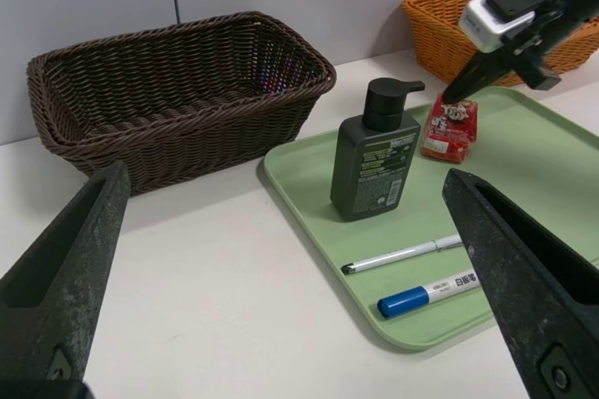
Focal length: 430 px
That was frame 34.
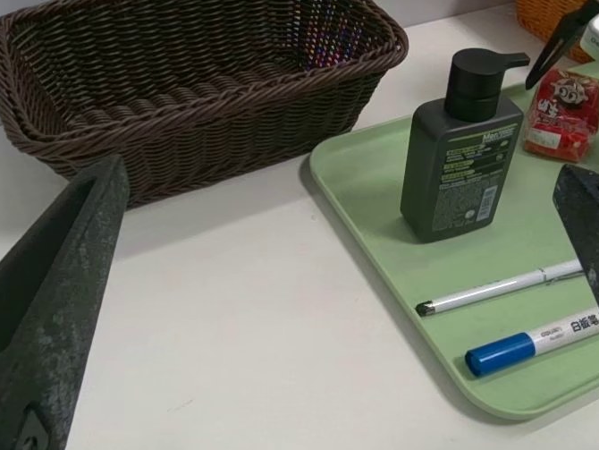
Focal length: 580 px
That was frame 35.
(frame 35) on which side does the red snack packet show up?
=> right
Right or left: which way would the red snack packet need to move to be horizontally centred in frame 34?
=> left
